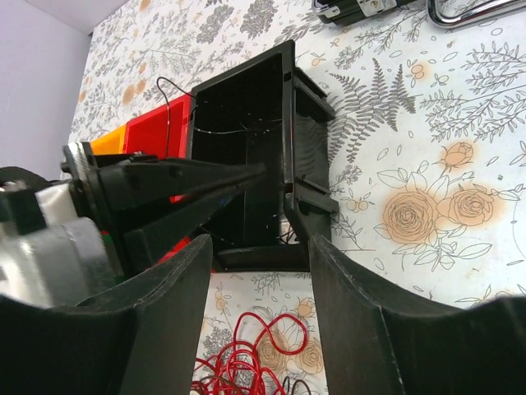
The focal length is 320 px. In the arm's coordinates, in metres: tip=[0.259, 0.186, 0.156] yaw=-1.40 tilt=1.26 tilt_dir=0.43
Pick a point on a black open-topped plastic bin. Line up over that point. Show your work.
Black open-topped plastic bin: at (308, 140)
Going straight down, the gripper lands at: (373, 267)
Gap right in the picture ≈ -0.029 m
Gap up in the picture ≈ 0.103 m
Picture right, in the arm's axes = (cos(yaw), sin(yaw)) = (cos(-1.40), sin(-1.40)) = (0.170, -0.985)
Picture up, in the arm's axes = (-sin(yaw), cos(yaw)) = (0.985, 0.170)
Move = gap right · picture right + gap up · picture up = -0.029 · (0.170, -0.985) + 0.103 · (0.985, 0.170) = (0.097, 0.046) m
Goal = tip + move = (0.259, 0.186) + (0.097, 0.046) = (0.356, 0.232) m
Distance to move = √(0.097² + 0.046²) = 0.107 m
Lined up to begin with (within 0.02 m)? 0.107 ≥ 0.02, so no
